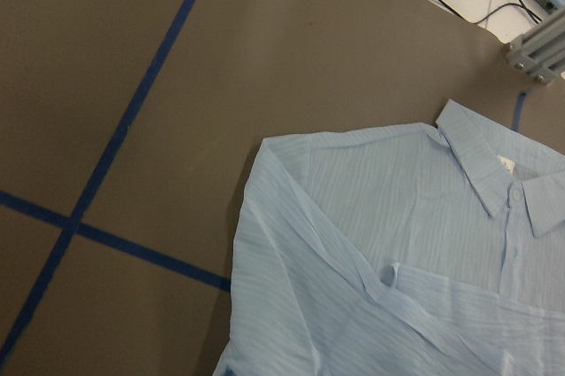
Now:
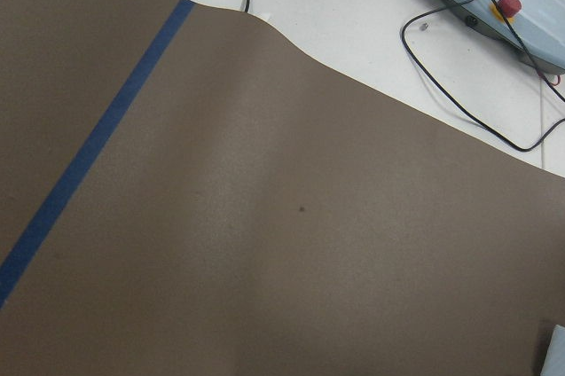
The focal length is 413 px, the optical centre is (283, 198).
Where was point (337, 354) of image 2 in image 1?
[325, 94]
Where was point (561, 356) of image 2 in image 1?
[448, 113]
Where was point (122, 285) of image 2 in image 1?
[221, 48]
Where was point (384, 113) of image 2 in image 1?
out of view
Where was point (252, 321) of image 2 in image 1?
[283, 73]
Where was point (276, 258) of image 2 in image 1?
[295, 47]
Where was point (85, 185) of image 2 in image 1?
out of view
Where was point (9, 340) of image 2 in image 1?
[174, 64]
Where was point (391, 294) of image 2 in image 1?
[356, 72]
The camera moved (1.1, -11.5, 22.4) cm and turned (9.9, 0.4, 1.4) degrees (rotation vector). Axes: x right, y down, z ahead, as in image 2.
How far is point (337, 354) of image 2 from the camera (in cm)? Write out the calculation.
In image 1: (325, 94)
Lens distortion: small
Corrected for the turn = (325, 94) rotated by (-9.9, -0.4, -1.4) degrees = (319, 167)
Parallax in y = 167 − 354 = -187 px
Pixels from centre = 167 − 198 = -31 px
Depth = (focal length × move down − pixels from centre × move ahead) / parallax = (413 × (-11.5) − (-31) × 22.4) / (-187) = (-4749.5 − (-694.4)) / (-187) = -4055.1 / (-187) = 21.7 cm
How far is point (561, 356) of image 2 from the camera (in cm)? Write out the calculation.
In image 1: (448, 113)
Lens distortion: small
Corrected for the turn = (448, 113) rotated by (-9.9, -0.4, -1.4) degrees = (440, 182)
Parallax in y = 182 − 356 = -174 px
Pixels from centre = 182 − 198 = -16 px
Depth = (focal length × move down − pixels from centre × move ahead) / parallax = (413 × (-11.5) − (-16) × 22.4) / (-174) = (-4749.5 − (-358.4)) / (-174) = -4391.1 / (-174) = 25.2 cm
